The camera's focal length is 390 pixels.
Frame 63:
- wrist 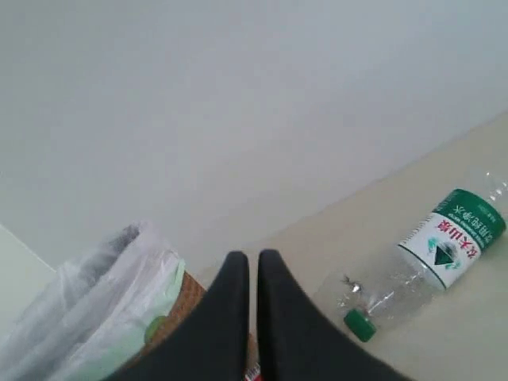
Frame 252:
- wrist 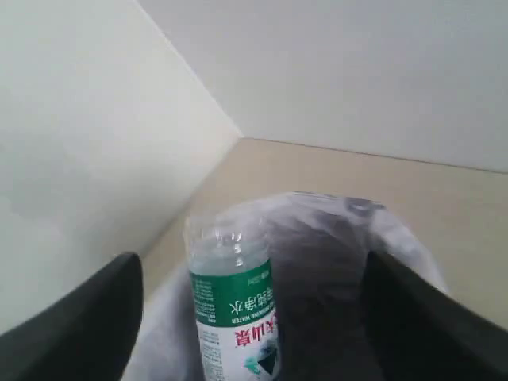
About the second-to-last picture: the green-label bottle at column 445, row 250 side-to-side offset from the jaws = 19.9 centimeters right.
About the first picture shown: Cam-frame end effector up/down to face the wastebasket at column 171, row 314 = Down.
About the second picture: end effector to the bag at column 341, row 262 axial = 19.6 centimeters.
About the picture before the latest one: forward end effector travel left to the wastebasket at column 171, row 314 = 27.2 centimeters.
